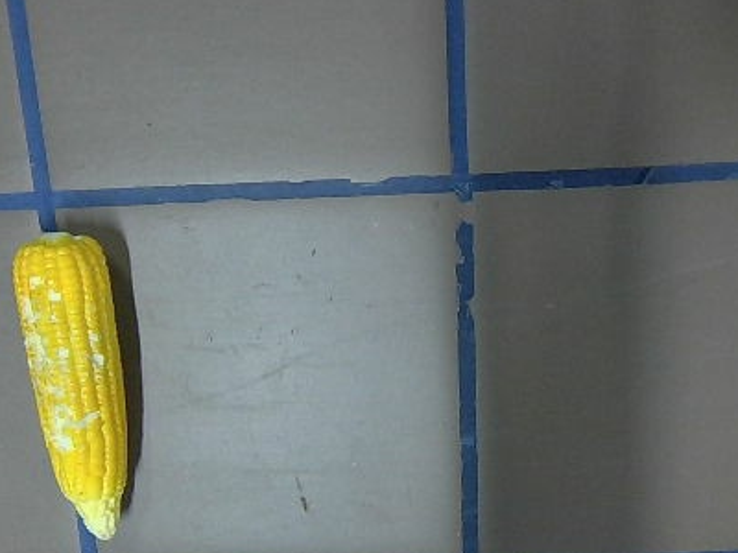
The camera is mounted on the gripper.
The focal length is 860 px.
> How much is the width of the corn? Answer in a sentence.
The real width of the corn is roughly 46 mm.
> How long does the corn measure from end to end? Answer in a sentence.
The true length of the corn, not its pixel size, is 185 mm.
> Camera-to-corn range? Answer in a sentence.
The scene depth at the corn is 446 mm.
